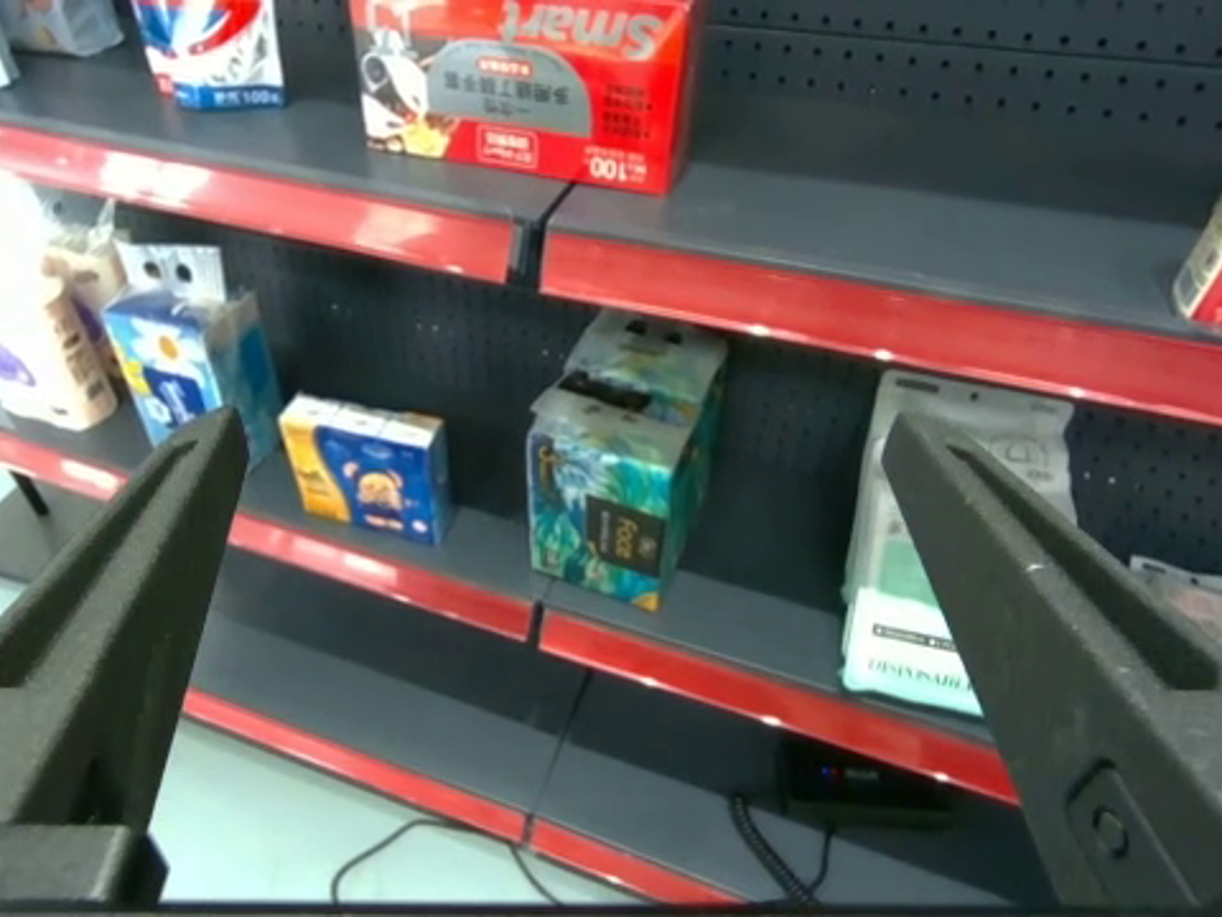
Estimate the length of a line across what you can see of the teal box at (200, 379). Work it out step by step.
Actual size ≈ 15.3 cm
Edges: (126, 379), (276, 379)
Size in pixels = 276 - 126 = 150 px
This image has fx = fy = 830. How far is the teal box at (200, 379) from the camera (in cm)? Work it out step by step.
Distance = focal length · actual size / size in pixels = 830 · 15.3 / 150 = 84.7 cm
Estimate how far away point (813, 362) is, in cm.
82.7
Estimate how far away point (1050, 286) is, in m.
0.470
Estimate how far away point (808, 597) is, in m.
0.809
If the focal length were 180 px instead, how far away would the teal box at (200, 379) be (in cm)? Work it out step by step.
Distance = focal length · actual size / size in pixels = 180 · 15.3 / 150 = 18.4 cm
